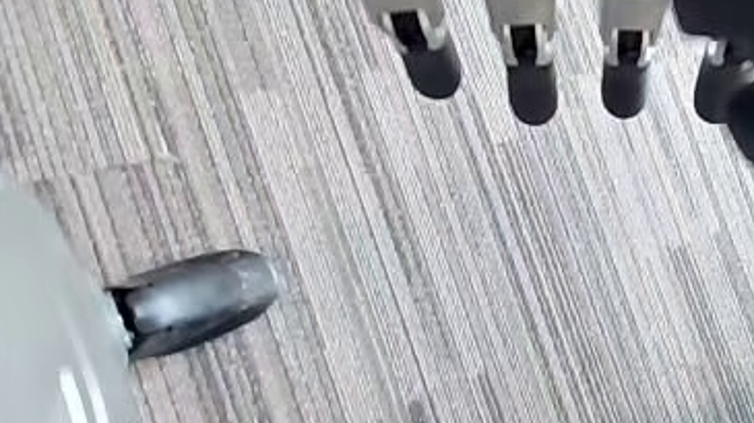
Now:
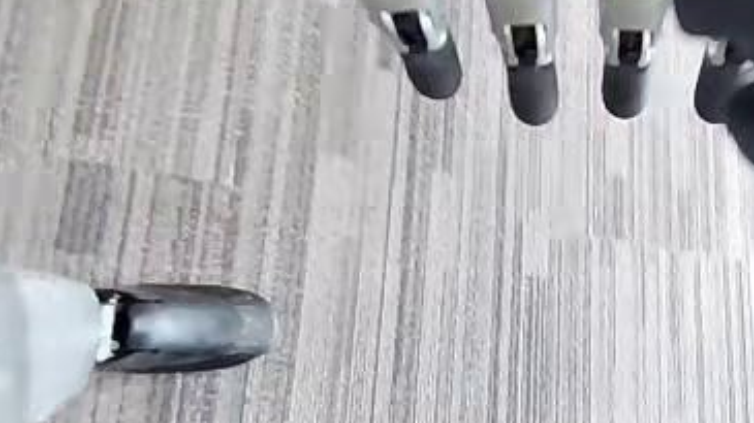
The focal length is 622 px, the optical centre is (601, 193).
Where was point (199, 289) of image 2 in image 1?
[186, 263]
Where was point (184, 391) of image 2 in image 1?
[219, 355]
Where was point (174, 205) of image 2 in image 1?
[125, 194]
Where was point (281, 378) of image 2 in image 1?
[303, 315]
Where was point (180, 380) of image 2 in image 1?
[211, 348]
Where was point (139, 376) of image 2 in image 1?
[171, 356]
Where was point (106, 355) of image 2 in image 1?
[129, 348]
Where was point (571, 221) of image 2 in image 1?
hidden
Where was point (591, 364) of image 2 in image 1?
[595, 207]
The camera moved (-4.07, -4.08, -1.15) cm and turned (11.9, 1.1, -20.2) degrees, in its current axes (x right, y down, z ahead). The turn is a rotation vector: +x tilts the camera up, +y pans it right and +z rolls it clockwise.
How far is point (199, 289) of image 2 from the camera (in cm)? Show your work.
In image 1: (186, 263)
Lens distortion: small
Without the rotation = (186, 263) rotated by (-11.9, -1.1, 20.2) degrees = (138, 239)
Parallax in x = 138 − 199 = -61 px
Pixels from centre = 138 − 601 = -463 px
Depth = (focal length × move right − pixels from centre × move ahead) / parallax = (622 × (-4.07) − (-463) × (-1.15)) / (-61) = (-2531.54 − 532.45) / (-61) = -3063.99 / (-61) = 50.2 cm
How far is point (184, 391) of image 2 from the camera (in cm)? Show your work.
In image 1: (219, 355)
Lens distortion: small
Without the rotation = (219, 355) rotated by (-11.9, -1.1, 20.2) degrees = (122, 343)
Parallax in x = 122 − 184 = -62 px
Pixels from centre = 122 − 601 = -479 px
Depth = (focal length × move right − pixels from centre × move ahead) / parallax = (622 × (-4.07) − (-479) × (-1.15)) / (-62) = (-2531.54 − 550.85) / (-62) = -3082.39 / (-62) = 49.7 cm
